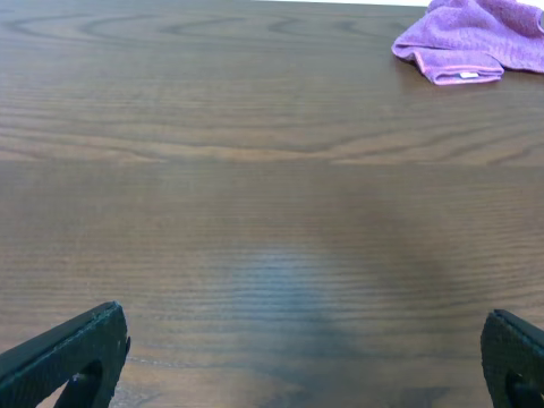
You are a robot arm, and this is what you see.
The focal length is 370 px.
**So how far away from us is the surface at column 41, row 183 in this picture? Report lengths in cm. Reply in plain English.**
The surface at column 41, row 183 has a depth from the camera of 30.3 cm.

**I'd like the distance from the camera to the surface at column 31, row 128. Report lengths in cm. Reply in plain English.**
The depth at the surface at column 31, row 128 is 34.8 cm.

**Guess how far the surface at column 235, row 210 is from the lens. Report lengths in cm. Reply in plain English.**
In camera coordinates, the surface at column 235, row 210 has a depth of 28.2 cm.

